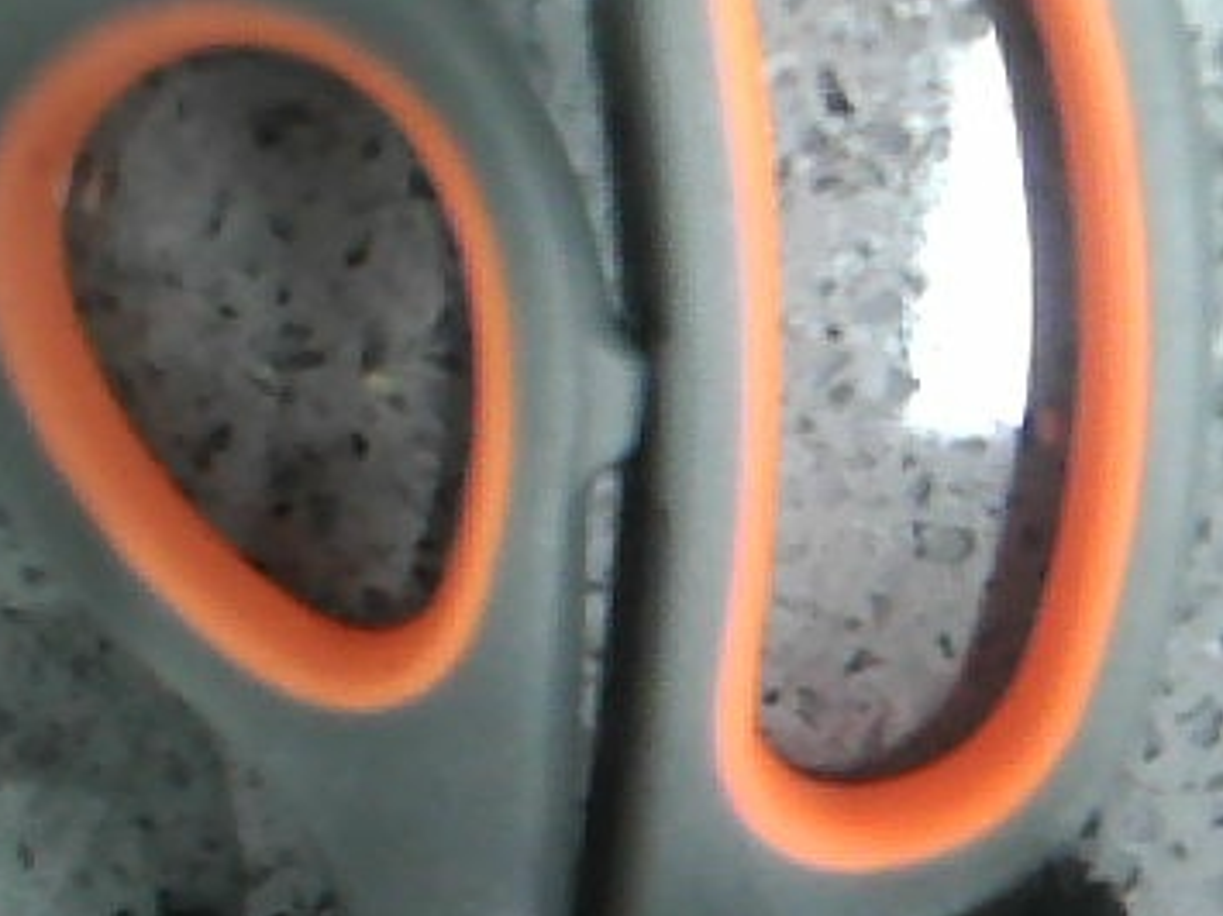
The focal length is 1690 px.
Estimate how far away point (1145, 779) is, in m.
0.120
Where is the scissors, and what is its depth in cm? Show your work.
Location: (649, 900)
Edges: (237, 744), (1201, 334)
Size in the image = √((1201 - 237)² + (744 - 334)²) = 1048 px
Real size ≈ 6.7 cm
Depth = focal length · real size / size in the image = 1690 · 6.7 / 1048 = 10.8 cm
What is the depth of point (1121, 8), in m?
0.101
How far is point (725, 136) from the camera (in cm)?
10.4
